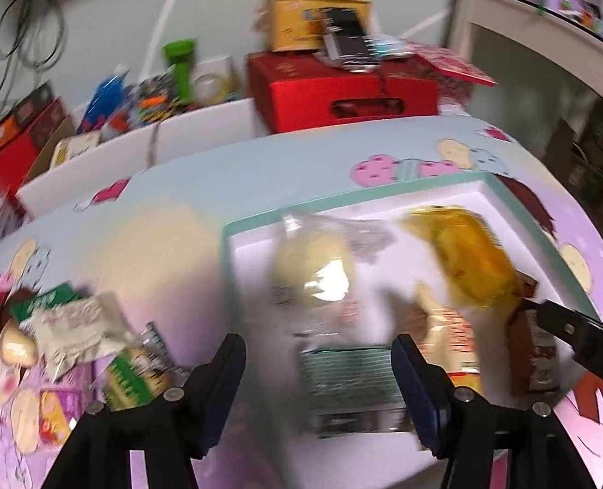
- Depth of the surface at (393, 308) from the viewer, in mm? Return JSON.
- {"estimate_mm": 202}
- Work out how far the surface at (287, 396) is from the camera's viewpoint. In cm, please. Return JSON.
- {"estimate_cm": 16.5}
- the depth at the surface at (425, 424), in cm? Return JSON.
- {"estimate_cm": 6.3}
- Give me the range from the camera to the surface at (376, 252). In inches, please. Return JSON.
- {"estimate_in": 9.3}
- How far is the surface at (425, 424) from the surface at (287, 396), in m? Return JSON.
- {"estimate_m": 0.121}
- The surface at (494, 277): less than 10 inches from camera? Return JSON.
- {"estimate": true}
